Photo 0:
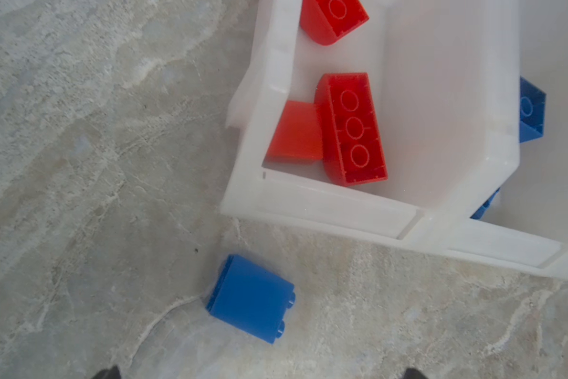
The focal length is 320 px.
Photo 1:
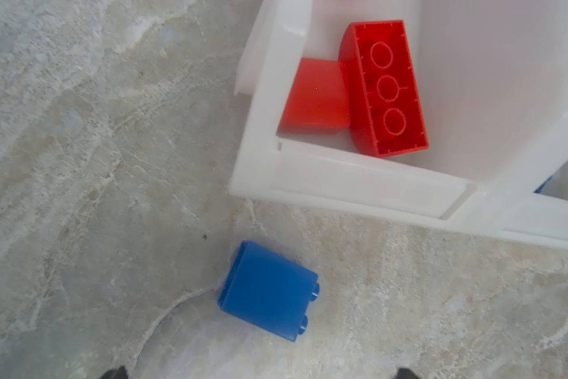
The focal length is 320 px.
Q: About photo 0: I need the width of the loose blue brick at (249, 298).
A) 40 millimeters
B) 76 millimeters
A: A) 40 millimeters
